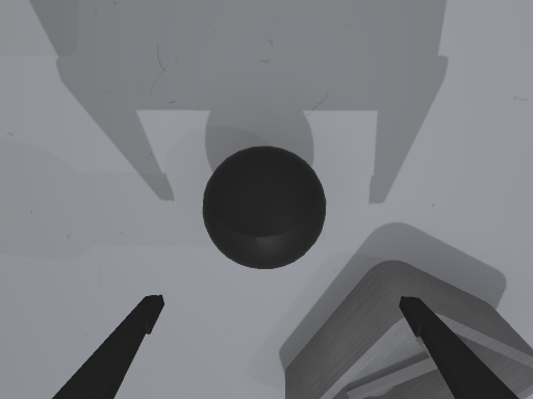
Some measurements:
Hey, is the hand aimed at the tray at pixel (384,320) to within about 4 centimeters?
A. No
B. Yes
A
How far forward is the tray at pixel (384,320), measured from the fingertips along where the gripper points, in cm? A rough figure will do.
1 centimeter
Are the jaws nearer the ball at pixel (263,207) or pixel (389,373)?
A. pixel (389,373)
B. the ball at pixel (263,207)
B
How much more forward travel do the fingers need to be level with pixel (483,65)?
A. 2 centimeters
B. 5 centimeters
B
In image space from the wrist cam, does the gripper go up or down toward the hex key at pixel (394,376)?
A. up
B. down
B
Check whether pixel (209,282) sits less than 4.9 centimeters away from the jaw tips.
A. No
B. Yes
A
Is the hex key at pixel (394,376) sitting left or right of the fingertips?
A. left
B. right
B
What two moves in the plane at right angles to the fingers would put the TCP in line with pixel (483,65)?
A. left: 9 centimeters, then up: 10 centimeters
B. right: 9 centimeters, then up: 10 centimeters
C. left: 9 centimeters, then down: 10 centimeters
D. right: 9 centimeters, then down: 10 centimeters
B
